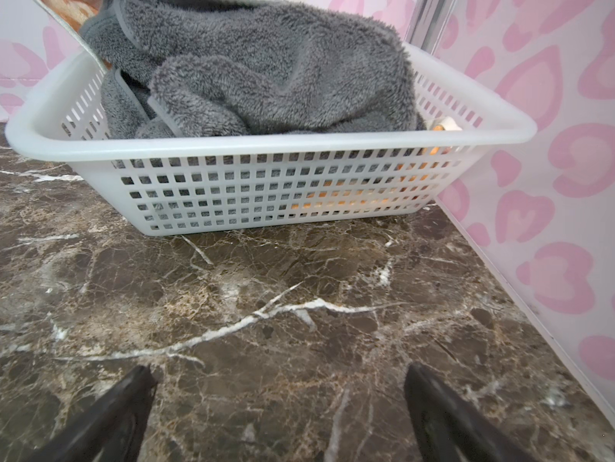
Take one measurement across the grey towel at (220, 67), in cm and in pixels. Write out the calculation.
True span ~ 22.9 cm
Opposite edges: (111, 69), (410, 64)
Span in the image = sqrt((410 - 111)**2 + (69 - 64)**2) = 299 px
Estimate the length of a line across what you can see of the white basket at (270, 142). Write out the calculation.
True span ~ 31.9 cm
Opposite edges: (12, 147), (535, 132)
Span in the image = sqrt((535 - 12)**2 + (147 - 132)**2) = 523 px
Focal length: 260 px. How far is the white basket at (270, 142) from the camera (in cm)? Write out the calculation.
Depth = focal length * true span / span in the image = 260 * 31.9 / 523 = 15.9 cm
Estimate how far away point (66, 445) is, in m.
0.060
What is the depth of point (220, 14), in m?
0.182
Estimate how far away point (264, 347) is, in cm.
17.8
